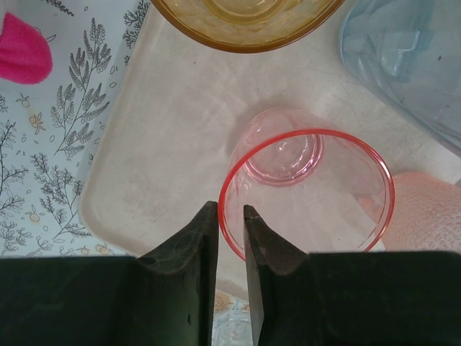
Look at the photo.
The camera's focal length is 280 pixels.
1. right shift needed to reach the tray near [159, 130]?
No.
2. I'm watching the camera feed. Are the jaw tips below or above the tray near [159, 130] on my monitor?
In the picture, the jaw tips are below the tray near [159, 130].
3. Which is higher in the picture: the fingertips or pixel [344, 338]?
In the picture, the fingertips appear higher than pixel [344, 338].
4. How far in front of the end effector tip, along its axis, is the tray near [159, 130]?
Around 8.1 centimetres forward.
